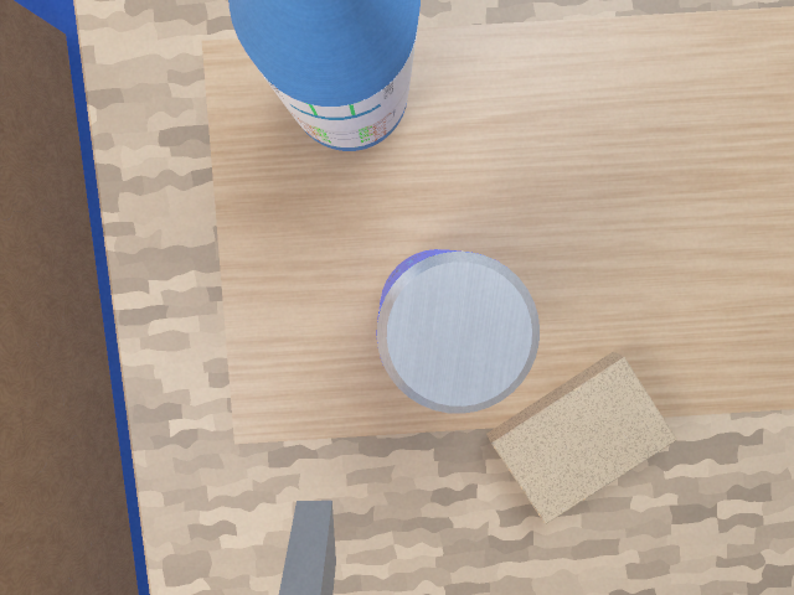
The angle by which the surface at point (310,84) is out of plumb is 26 deg.
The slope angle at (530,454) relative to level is 0 deg.
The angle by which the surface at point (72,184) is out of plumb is 0 deg.
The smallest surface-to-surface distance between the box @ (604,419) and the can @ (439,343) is 4.5 cm.
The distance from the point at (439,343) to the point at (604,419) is 15.4 cm.
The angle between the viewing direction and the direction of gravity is 5 deg.
